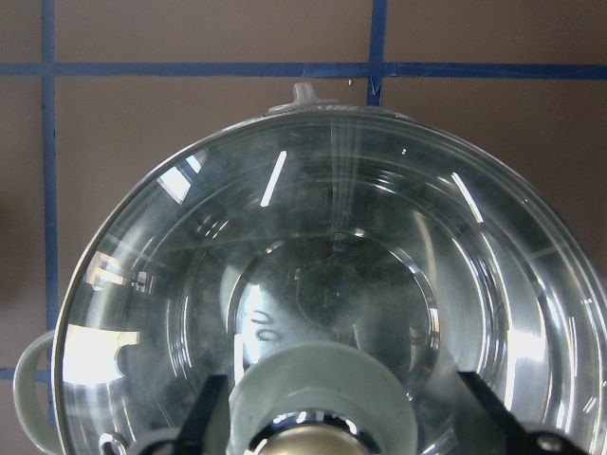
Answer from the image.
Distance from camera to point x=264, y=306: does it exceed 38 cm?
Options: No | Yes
No
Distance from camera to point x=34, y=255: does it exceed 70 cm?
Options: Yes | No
No
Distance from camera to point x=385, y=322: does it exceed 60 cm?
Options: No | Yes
No
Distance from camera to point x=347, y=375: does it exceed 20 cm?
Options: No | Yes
No
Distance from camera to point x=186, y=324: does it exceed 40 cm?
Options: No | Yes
No
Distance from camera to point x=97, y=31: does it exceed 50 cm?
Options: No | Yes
No
